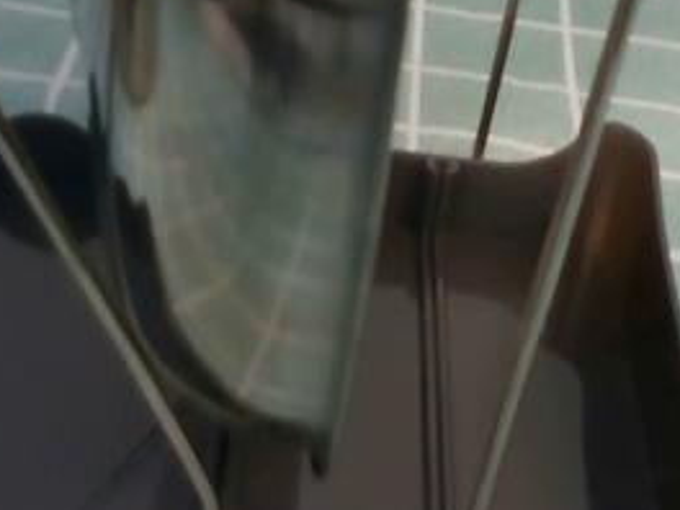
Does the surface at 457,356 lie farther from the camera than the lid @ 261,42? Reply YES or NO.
YES.

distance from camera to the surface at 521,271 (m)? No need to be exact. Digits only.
0.41

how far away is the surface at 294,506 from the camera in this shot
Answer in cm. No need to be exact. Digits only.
34

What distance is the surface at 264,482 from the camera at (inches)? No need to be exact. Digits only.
14

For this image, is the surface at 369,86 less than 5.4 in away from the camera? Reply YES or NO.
NO.

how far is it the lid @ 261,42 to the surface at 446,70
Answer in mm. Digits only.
301

